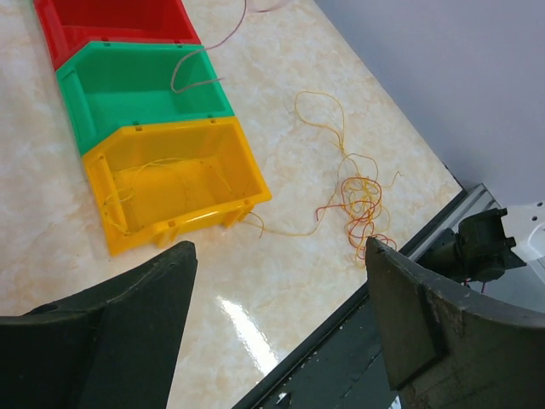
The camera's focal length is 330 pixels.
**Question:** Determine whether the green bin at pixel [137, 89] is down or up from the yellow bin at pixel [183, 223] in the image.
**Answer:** up

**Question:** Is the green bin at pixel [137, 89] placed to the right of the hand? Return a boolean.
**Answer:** false

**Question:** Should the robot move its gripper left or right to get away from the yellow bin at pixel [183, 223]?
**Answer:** right

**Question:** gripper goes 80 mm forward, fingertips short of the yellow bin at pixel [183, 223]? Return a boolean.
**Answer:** true

